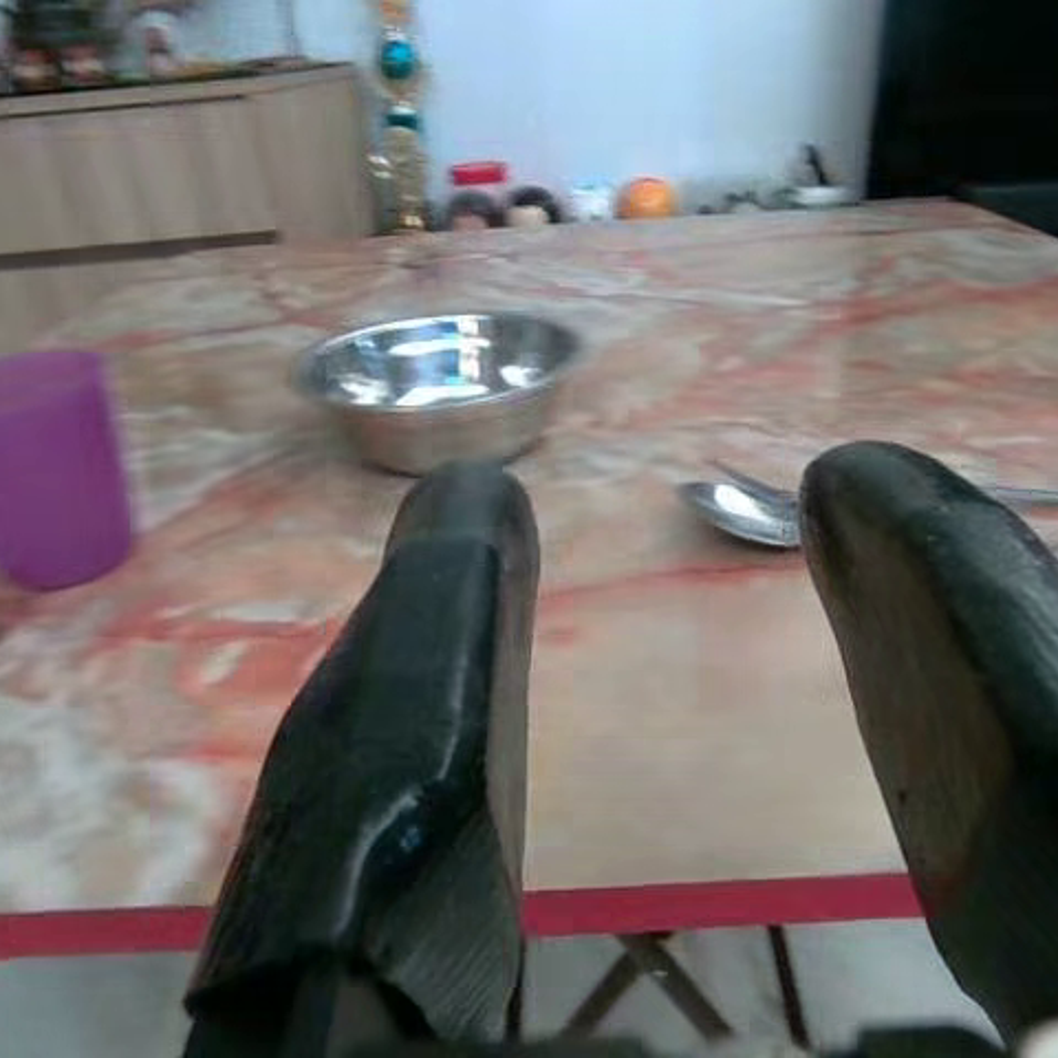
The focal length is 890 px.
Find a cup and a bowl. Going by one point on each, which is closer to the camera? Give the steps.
Cup: at (25, 463), depth: about 33.0 cm
Bowl: at (439, 380), depth: about 48.3 cm
Depths: 33.0 < 48.3
Closer: cup
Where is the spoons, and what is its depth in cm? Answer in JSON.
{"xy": [750, 512], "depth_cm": 34.3}
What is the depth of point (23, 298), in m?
1.126
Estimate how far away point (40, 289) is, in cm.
111.9
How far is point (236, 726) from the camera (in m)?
0.282
